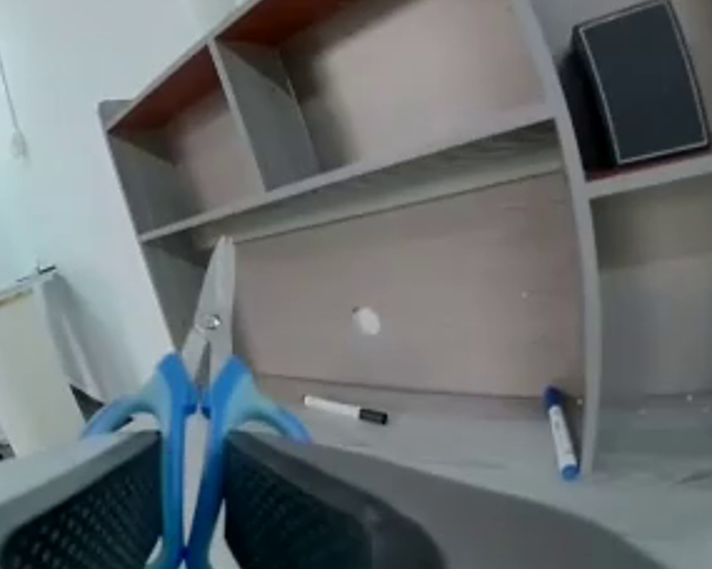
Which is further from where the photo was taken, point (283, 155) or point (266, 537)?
point (283, 155)

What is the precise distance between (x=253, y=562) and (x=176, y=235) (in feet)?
2.037

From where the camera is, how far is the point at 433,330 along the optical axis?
20.82 inches

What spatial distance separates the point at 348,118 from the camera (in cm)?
48.0

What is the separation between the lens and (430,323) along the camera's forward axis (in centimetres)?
52.7

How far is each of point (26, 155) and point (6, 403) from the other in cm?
99.6

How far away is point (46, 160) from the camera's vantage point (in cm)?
96.9

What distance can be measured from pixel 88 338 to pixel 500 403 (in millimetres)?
1410

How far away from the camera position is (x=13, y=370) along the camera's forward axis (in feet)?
2.722

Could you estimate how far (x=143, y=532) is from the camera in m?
0.082

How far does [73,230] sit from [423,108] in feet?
3.854

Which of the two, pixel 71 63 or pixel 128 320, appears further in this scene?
pixel 128 320

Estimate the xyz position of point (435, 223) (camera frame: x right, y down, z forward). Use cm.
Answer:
(9.6, -7.1, 47.7)

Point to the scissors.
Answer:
[188,502]

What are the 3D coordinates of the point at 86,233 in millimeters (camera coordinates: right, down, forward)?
(-835, -159, 976)

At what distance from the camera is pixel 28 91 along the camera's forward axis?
35.02 inches

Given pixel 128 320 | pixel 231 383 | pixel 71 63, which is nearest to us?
pixel 231 383

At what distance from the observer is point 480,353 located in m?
0.510
